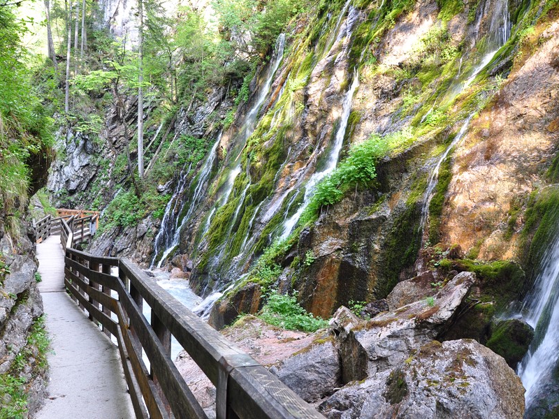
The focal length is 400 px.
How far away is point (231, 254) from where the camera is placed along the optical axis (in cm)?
1230

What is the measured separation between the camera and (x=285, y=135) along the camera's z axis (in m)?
13.5

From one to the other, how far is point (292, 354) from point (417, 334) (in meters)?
1.48

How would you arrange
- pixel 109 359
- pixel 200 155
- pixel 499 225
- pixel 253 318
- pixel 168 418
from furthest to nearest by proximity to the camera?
1. pixel 200 155
2. pixel 253 318
3. pixel 499 225
4. pixel 109 359
5. pixel 168 418

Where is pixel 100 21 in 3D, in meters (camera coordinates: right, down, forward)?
(-16.76, -17.55, 37.58)

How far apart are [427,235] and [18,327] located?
5472mm

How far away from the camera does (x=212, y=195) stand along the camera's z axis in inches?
711

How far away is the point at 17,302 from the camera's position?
15.5 feet

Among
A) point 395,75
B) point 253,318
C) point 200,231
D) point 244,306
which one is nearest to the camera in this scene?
point 253,318

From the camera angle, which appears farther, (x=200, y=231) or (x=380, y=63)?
(x=200, y=231)

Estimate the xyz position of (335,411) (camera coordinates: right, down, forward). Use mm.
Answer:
(486, 1768, 3514)

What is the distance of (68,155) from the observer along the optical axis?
109 feet

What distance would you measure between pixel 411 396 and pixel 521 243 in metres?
3.21

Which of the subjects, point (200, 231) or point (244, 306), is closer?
point (244, 306)

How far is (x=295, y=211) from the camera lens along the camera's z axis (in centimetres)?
1015

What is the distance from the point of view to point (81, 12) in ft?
114

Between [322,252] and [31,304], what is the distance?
14.9 ft

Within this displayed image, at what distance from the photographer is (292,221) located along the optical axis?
32.3 feet

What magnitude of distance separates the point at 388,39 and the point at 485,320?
875 centimetres

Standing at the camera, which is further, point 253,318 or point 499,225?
point 253,318

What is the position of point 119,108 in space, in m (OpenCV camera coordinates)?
(-10.57, -6.69, 26.60)

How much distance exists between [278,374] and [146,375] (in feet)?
6.71

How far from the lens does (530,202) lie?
543 centimetres
